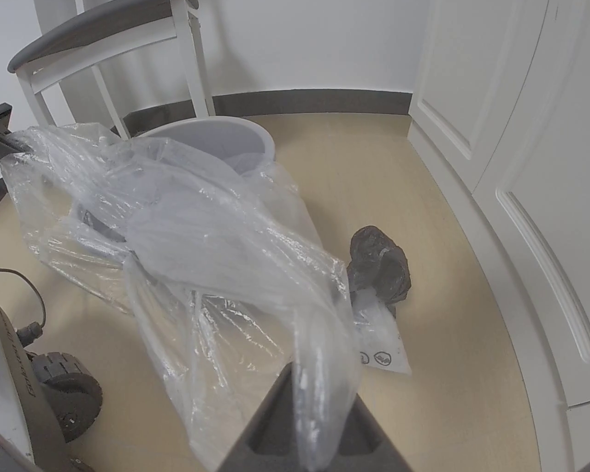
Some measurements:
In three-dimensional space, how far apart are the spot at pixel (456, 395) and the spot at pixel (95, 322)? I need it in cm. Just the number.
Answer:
61.7
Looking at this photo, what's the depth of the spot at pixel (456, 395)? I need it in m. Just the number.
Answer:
0.258
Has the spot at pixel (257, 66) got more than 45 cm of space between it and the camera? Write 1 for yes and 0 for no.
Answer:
1
